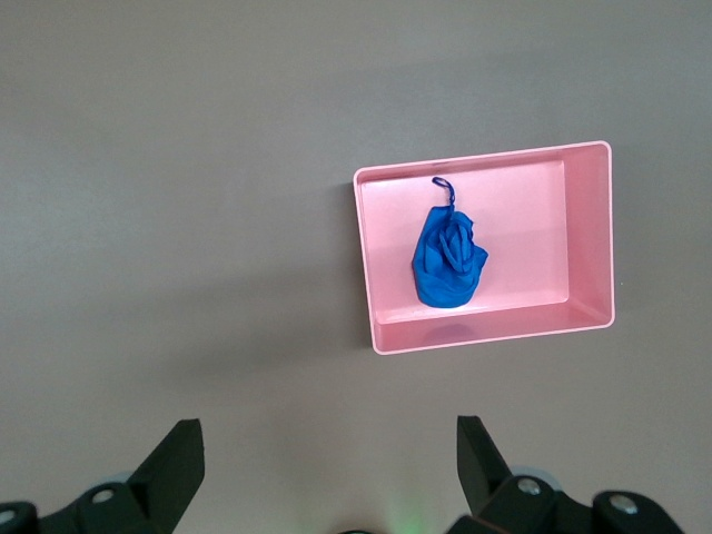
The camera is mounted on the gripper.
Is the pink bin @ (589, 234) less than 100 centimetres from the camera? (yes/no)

yes

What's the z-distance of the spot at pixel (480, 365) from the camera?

roughly 67.7 centimetres

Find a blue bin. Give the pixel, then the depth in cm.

blue bin not visible

